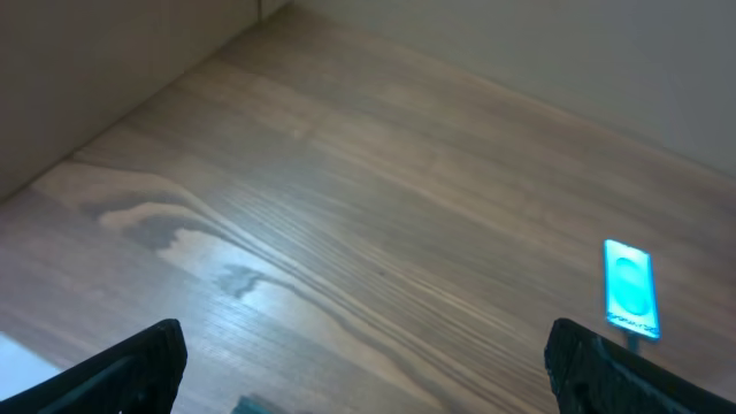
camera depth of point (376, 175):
59.5 centimeters
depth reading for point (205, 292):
44.8 centimeters
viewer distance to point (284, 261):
48.5 centimeters
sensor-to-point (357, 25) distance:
84.5 centimeters
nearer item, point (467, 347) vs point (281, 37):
point (467, 347)
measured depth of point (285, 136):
61.5 centimeters
